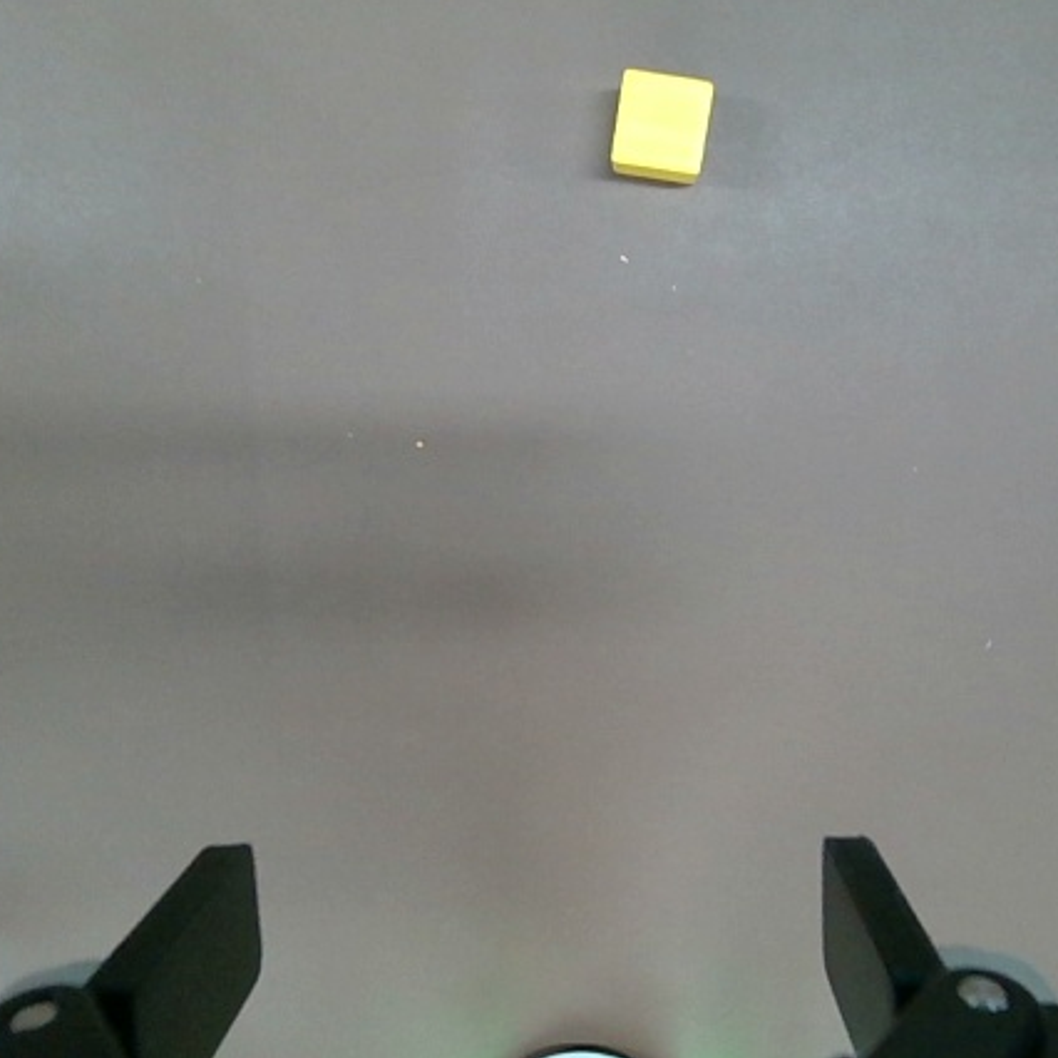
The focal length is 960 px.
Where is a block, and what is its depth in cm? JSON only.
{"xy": [661, 125], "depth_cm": 52.5}
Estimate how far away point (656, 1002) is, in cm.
69.0
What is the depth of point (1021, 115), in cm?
55.4
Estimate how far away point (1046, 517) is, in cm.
60.3
